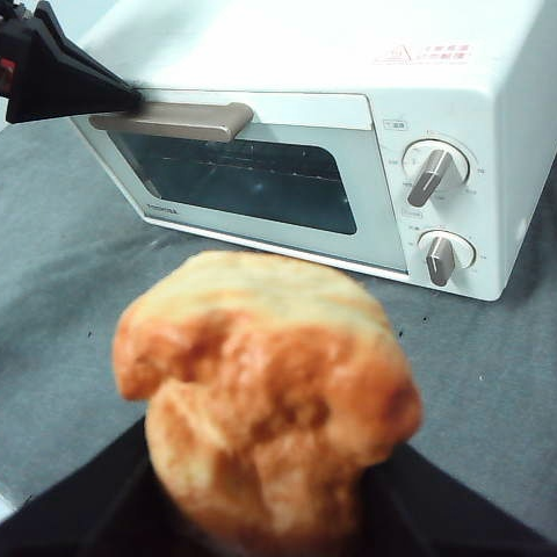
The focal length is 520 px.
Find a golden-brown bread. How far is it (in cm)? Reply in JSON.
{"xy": [267, 393], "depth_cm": 7.7}
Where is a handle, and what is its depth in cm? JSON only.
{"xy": [175, 118], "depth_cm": 34.6}
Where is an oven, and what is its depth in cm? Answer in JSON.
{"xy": [361, 150], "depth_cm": 31.1}
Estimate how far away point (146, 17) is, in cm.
42.5
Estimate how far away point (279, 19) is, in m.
0.346
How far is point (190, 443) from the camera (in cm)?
8.1
